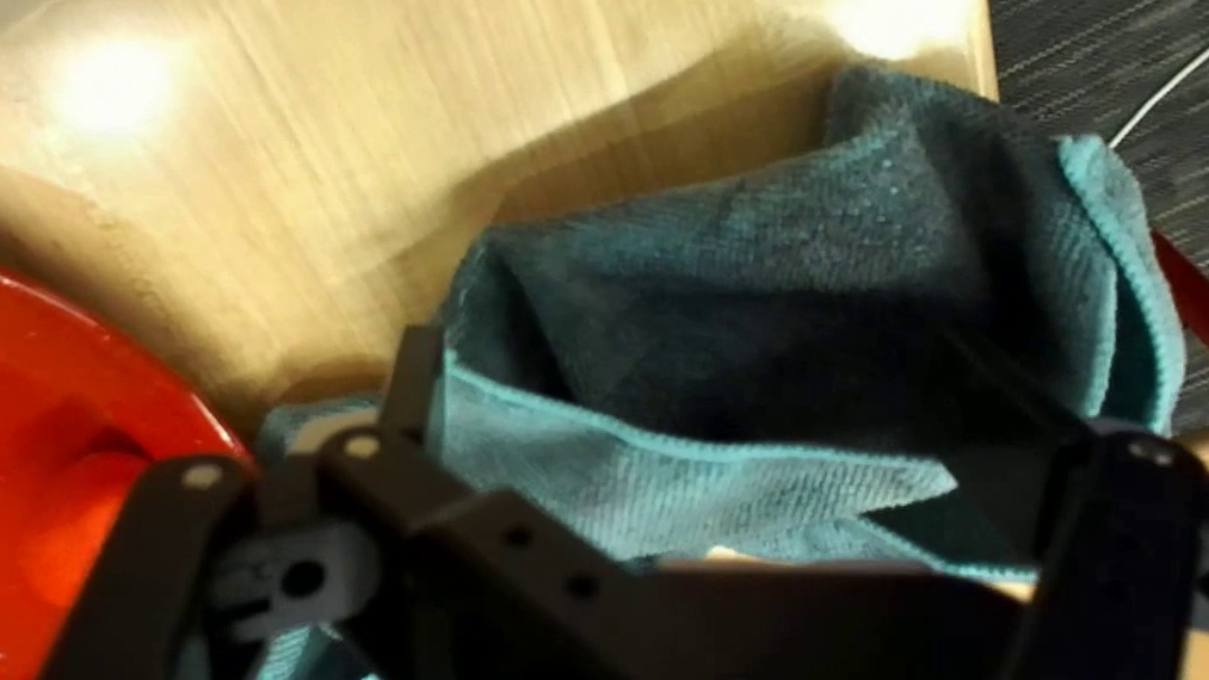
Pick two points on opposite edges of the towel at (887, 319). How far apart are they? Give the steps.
Physical size ≈ 15.6 cm
Endpoints: (446, 299), (1180, 333)
Size in the image = √((1180 − 446)² + (333 − 299)²) = 735 px
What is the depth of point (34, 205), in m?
0.236
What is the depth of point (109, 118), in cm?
22.4
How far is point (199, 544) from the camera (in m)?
0.093
